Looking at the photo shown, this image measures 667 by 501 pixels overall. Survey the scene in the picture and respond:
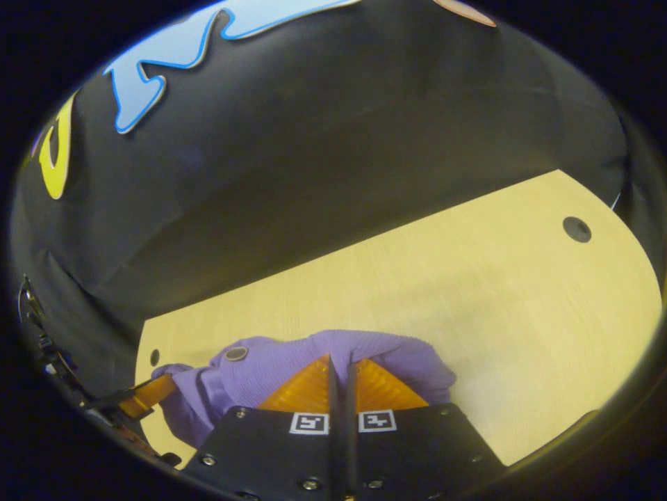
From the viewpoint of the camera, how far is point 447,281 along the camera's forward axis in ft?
0.776

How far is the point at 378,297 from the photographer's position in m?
0.262

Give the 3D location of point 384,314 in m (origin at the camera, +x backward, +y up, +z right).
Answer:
(-0.242, -0.083, 0.058)

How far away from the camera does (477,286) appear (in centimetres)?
21.3

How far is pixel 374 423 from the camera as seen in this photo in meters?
0.055

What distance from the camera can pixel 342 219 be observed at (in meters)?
0.315

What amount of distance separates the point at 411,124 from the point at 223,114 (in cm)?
21.9

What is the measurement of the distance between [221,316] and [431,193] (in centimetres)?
41.9

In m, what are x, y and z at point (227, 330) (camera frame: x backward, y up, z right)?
(-0.325, -0.150, -0.180)

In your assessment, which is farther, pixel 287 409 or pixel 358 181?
pixel 358 181

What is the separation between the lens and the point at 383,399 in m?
0.078

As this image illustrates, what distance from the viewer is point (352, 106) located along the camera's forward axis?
0.648 feet

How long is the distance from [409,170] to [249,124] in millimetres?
208

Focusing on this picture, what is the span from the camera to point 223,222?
293mm

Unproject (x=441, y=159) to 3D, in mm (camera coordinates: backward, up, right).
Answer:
(-252, 139, 143)

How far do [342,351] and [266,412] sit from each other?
0.230 ft

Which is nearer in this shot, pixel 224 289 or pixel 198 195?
pixel 198 195

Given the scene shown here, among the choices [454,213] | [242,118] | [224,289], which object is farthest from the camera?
[224,289]

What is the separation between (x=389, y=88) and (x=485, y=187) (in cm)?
23.0

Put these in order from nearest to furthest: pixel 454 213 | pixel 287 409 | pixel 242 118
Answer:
pixel 287 409 → pixel 242 118 → pixel 454 213

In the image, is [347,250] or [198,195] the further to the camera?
[347,250]

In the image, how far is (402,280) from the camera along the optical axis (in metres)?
0.265

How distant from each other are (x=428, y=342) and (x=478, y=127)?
0.312m
